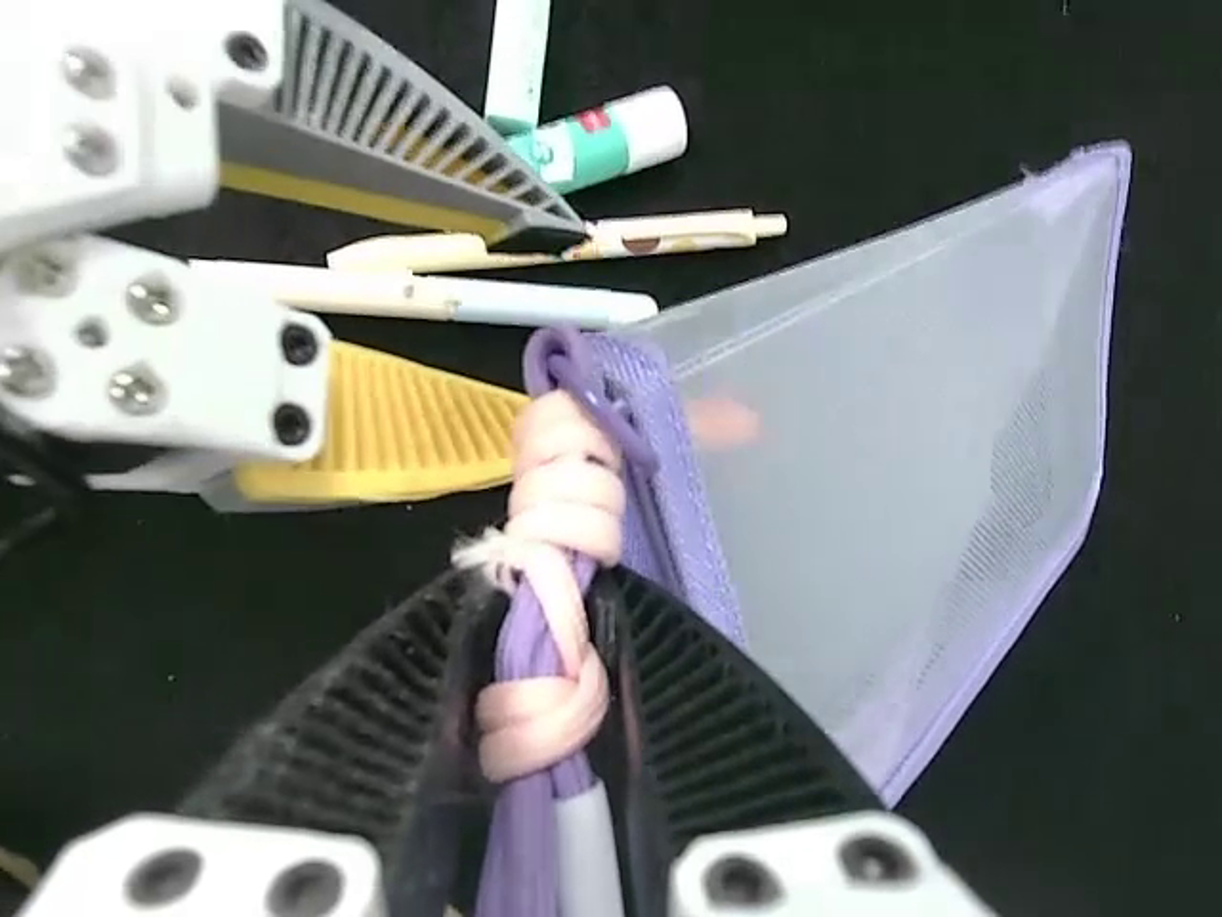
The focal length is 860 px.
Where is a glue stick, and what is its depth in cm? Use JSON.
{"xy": [638, 132], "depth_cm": 26.4}
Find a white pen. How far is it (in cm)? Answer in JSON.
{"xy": [401, 295], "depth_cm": 25.2}
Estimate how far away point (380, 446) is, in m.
0.123
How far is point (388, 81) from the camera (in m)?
0.136
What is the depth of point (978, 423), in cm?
27.6
